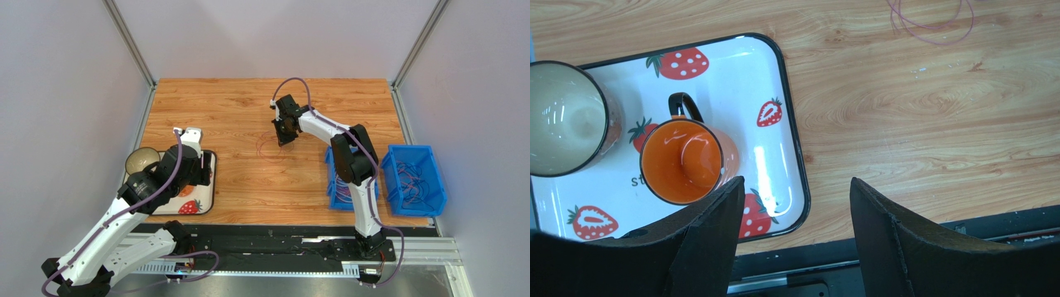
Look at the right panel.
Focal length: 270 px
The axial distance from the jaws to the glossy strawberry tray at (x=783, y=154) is 14.4 cm.
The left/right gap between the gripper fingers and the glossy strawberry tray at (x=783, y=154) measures 2.0 cm left.
